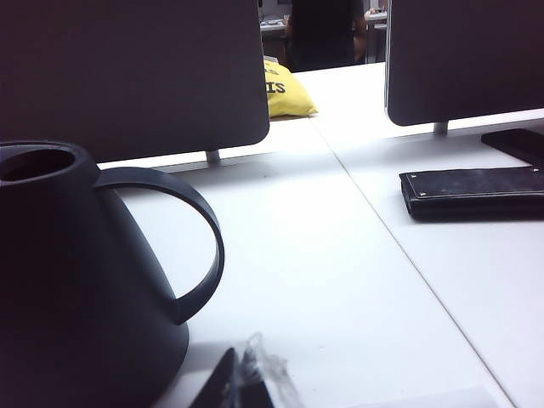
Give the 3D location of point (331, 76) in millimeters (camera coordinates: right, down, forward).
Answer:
(173, -404, 1236)

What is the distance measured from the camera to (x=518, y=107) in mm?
664

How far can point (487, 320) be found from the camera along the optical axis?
0.304 metres

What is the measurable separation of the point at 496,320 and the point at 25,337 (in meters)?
0.321

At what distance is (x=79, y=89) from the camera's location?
57.1cm

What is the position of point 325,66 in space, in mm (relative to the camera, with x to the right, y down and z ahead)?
(390, -1101, 3133)

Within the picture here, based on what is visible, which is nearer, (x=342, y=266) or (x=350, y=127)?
(x=342, y=266)

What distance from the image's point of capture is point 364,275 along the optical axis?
1.188 ft

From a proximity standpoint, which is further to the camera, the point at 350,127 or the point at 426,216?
the point at 350,127

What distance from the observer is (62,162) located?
230 mm

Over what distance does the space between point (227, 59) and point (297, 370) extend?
456mm

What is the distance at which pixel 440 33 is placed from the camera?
588 mm

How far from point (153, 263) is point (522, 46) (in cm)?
65.3

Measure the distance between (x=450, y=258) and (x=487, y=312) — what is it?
0.237 feet

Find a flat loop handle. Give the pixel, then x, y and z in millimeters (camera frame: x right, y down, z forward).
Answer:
(183, 241), at (-108, 45, 445)

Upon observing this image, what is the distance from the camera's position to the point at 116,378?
23.9 cm

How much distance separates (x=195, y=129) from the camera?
62.3cm

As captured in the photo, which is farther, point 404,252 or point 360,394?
point 404,252
